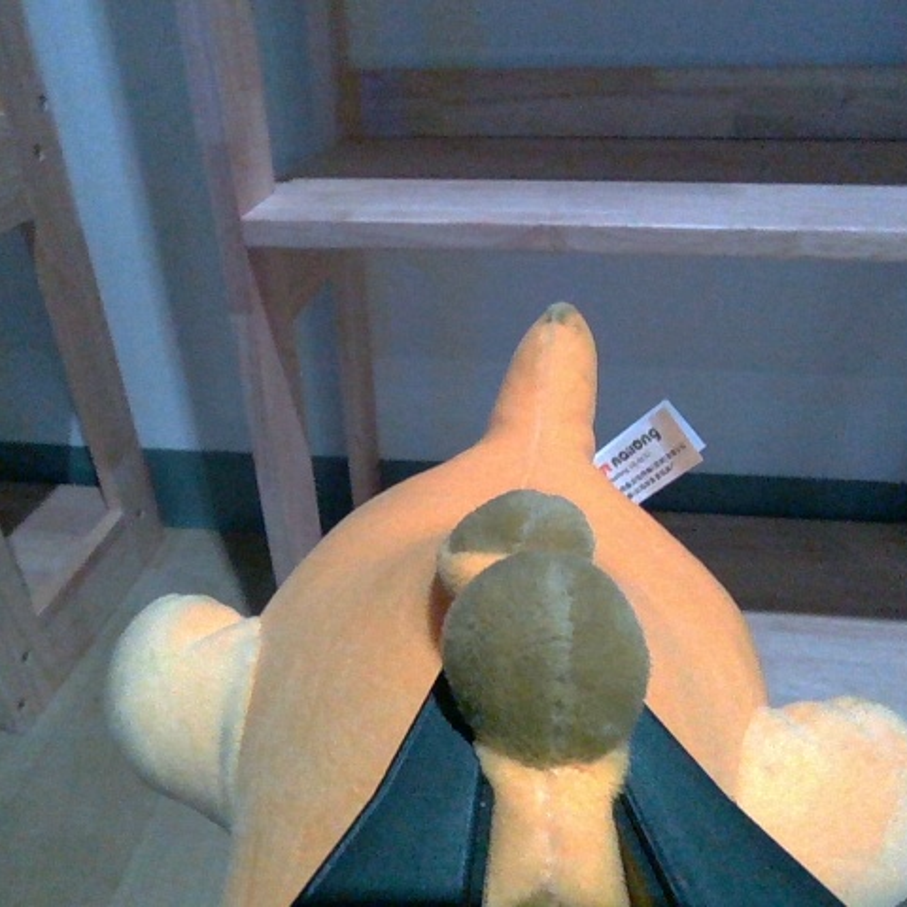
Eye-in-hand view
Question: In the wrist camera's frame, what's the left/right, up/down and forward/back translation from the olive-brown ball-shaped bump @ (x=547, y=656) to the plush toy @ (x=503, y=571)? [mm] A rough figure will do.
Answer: Left: 3 mm, up: 7 mm, forward: 6 mm.

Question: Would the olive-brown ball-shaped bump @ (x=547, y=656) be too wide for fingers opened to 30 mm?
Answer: No.

